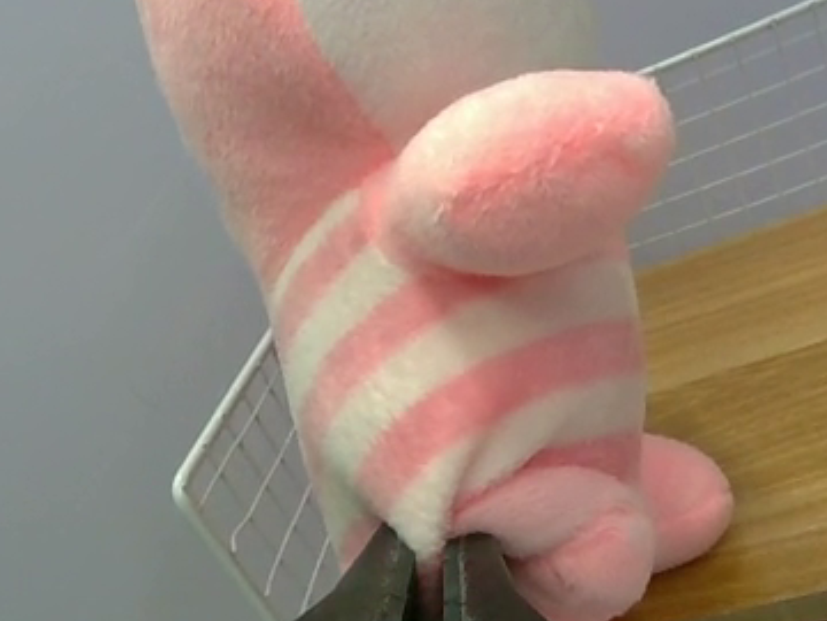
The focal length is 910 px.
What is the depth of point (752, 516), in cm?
20.5
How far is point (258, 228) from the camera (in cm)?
13.7
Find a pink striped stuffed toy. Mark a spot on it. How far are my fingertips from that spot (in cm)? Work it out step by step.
Where the fingertips would meet: pixel (436, 536), depth: about 14.9 cm
Pink striped stuffed toy: pixel (368, 26), depth: about 11.9 cm
Forward = object depth - fingertip depth = 11.9 - 14.9 = -3.0 cm
Right of the fingertips: about -0.8 cm
Down from the fingertips: about -7.1 cm
Total distance = sqrt(forward^2 + right^2 + down^2) = sqrt((-3.0)^2 + (-0.8)^2 + (-7.1)^2) = 7.7 cm
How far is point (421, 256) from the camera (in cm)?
12.4
